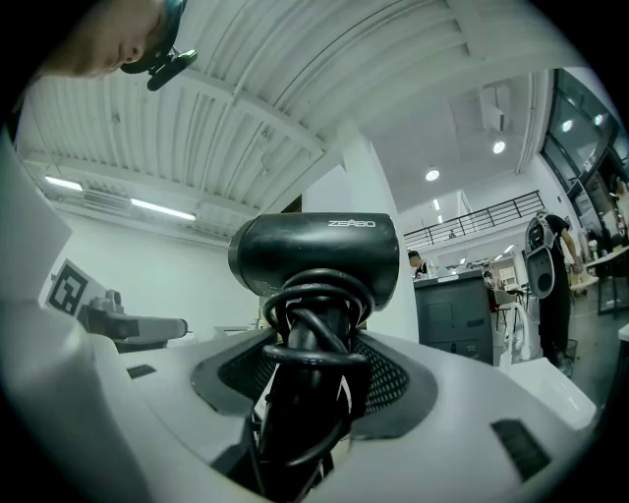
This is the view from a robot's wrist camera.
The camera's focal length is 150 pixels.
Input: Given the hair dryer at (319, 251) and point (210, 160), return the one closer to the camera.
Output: The hair dryer at (319, 251)
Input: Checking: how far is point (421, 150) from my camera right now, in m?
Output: Roughly 3.437 m
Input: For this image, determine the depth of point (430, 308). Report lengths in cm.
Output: Roughly 76.5 cm
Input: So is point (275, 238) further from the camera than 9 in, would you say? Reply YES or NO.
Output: NO
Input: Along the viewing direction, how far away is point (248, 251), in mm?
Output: Roughly 100 mm
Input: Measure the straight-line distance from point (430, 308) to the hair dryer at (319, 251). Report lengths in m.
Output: Roughly 1.048 m
